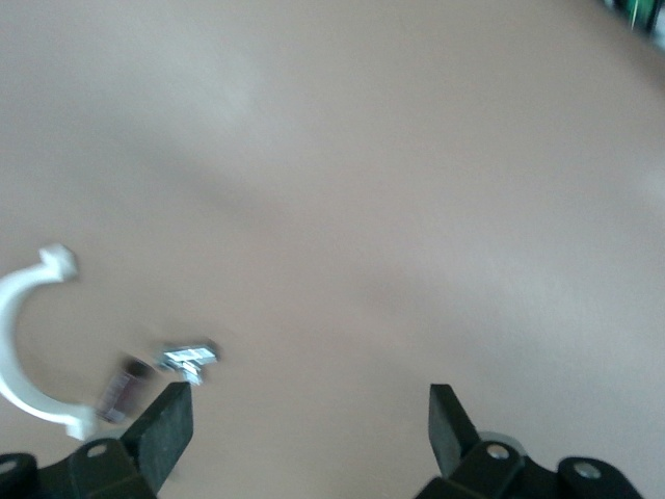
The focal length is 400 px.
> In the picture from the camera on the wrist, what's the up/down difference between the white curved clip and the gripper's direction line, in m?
0.027 m up in the tool frame.
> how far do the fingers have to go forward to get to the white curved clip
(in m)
About 0.240 m, forward only.
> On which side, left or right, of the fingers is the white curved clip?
For the white curved clip, it's left.
